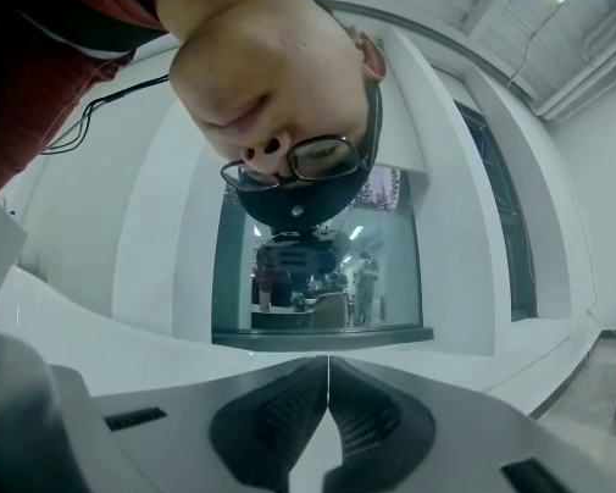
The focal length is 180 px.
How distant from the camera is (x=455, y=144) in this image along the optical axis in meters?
0.510

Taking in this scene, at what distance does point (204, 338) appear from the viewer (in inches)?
19.18

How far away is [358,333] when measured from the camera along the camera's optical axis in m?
0.621

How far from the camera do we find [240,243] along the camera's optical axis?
0.870m

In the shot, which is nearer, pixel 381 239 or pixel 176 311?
pixel 176 311

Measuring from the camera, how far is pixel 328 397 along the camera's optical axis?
0.093 m

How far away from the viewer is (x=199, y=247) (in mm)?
503

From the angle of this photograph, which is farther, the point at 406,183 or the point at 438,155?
the point at 406,183

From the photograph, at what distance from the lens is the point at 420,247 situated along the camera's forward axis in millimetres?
730

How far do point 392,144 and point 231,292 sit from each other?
95.5 cm

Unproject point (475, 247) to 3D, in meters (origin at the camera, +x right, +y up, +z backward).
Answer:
(0.511, 0.008, -0.439)

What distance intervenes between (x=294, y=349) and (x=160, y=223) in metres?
0.547

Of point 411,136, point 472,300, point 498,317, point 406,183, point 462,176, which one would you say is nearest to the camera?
point 498,317

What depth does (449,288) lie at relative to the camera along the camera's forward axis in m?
0.536

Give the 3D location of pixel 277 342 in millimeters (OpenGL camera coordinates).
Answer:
(-111, -325, -589)

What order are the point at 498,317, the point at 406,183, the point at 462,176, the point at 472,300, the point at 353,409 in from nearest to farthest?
the point at 353,409
the point at 498,317
the point at 472,300
the point at 462,176
the point at 406,183

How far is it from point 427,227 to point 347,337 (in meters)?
0.555

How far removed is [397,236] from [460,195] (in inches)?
17.48

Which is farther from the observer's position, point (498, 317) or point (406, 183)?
point (406, 183)

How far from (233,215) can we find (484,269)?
1018mm

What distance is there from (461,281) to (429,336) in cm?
26.7

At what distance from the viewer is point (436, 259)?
0.623 meters

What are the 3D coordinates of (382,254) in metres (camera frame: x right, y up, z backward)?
(0.397, -0.039, -0.940)
